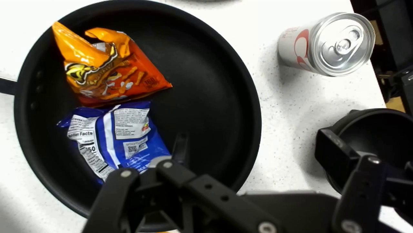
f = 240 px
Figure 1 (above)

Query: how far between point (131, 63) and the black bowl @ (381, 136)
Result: Somewhere around 33.2 cm.
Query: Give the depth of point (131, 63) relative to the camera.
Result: It's about 25.8 cm away.
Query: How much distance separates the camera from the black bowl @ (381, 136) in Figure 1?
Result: 31.6 cm or so.
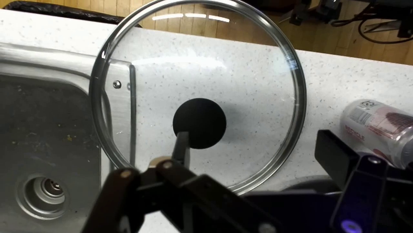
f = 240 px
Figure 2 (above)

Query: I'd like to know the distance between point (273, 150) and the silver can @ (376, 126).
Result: It's about 12.7 cm.
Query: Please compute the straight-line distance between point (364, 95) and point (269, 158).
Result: Best guess: 15.2 cm.
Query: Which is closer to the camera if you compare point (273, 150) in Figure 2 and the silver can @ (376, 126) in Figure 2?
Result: The nearer one is the silver can @ (376, 126) in Figure 2.
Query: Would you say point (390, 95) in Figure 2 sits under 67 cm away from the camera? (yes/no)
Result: Yes
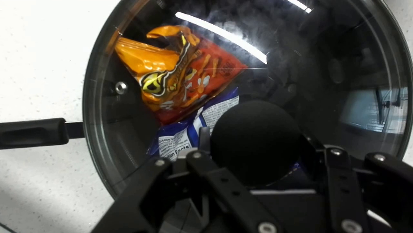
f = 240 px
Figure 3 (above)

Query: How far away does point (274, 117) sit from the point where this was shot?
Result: It's about 15.0 cm away.
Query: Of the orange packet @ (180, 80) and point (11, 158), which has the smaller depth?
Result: Going with the orange packet @ (180, 80).
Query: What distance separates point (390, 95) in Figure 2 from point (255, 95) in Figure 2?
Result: I get 18.2 cm.
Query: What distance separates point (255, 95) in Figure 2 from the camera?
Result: I'd say 31.4 cm.
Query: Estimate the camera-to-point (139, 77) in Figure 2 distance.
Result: Close to 30.6 cm.
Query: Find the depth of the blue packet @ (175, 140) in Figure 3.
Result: Approximately 24.5 cm.
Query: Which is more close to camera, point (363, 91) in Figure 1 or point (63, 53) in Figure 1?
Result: Point (63, 53) in Figure 1, it seems.
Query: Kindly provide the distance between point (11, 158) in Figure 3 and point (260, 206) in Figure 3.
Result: 36.2 cm
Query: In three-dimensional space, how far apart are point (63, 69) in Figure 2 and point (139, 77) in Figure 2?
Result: Roughly 9.6 cm in a straight line.
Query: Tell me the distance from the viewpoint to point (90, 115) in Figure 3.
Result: Close to 20.8 cm.
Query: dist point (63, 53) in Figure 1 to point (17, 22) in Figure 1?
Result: It's about 11.7 cm.
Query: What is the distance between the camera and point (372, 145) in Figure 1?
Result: 32.7 cm from the camera.
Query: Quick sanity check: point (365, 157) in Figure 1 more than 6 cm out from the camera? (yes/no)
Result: Yes
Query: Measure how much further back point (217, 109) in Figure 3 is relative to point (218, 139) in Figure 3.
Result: Estimated 8.3 cm.
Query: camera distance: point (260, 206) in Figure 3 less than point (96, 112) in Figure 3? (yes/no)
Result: Yes
